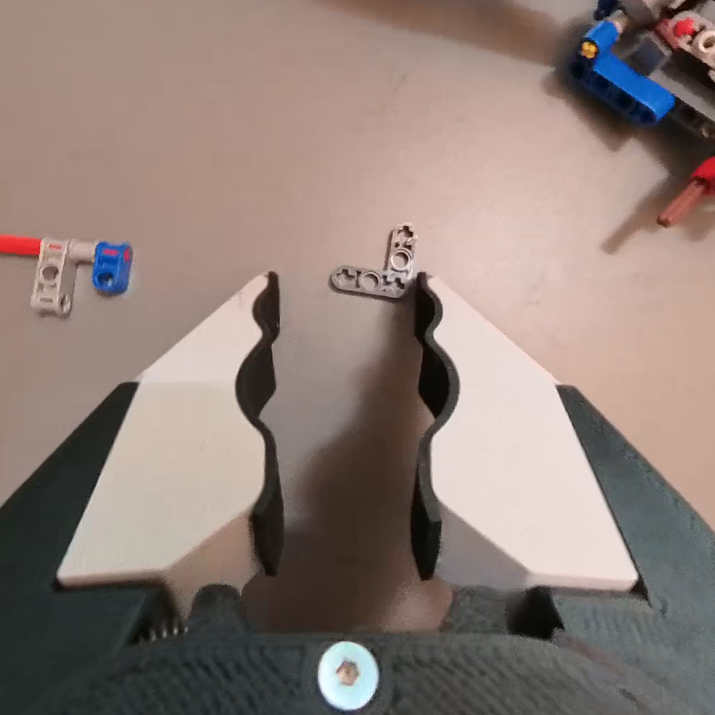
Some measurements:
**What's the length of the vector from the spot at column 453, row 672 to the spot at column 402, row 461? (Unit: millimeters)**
Approx. 103 mm

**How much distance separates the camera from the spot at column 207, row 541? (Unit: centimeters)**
Approx. 6.7 cm

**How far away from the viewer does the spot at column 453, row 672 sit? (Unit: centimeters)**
Approx. 5.2 cm

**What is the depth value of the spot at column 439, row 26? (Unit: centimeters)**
Approx. 15.6 cm

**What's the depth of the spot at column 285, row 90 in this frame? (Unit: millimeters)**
Approx. 155 mm

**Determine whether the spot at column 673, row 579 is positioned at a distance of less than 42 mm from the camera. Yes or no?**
No

